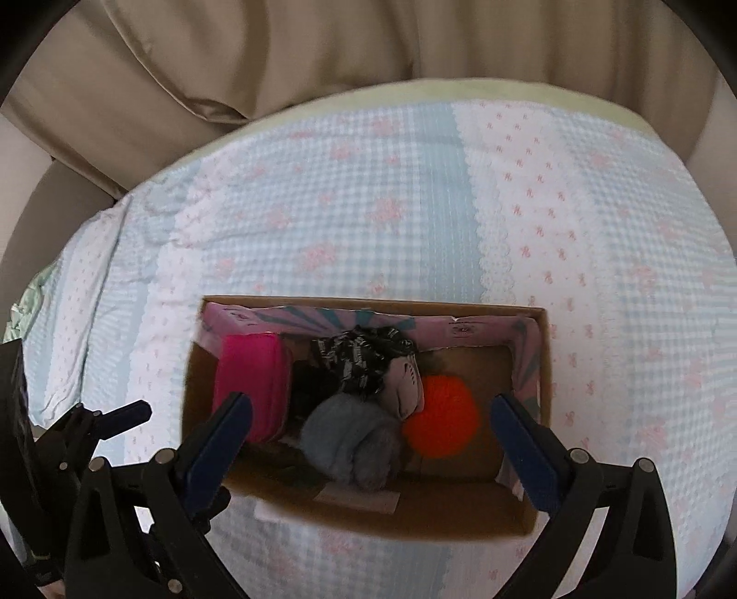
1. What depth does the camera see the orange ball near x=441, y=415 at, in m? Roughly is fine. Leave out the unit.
0.21
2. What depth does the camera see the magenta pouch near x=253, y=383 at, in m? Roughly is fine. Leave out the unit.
0.23
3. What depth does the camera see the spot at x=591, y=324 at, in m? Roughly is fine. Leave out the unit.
0.24
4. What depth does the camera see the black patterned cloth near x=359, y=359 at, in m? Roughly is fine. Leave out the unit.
0.23
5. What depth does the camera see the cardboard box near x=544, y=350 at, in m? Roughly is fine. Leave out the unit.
0.17
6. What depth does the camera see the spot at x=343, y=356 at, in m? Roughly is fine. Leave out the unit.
0.24
